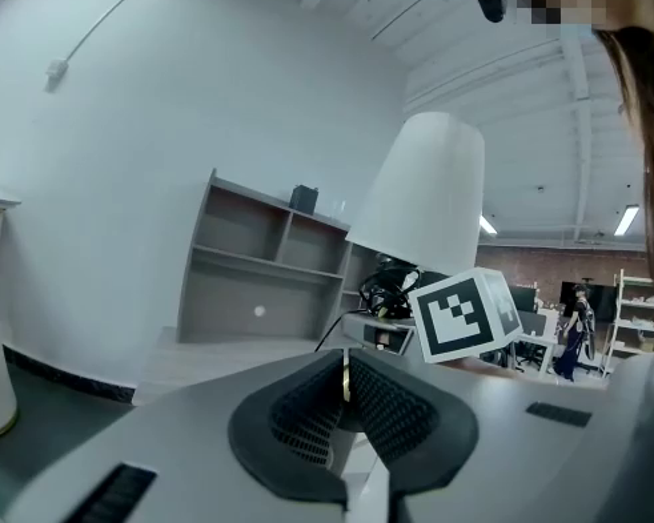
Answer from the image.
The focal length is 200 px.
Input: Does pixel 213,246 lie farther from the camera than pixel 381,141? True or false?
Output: False
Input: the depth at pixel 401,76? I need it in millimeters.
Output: About 1227 mm
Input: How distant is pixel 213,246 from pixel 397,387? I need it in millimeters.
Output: About 800 mm
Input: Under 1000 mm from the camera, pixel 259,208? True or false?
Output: True
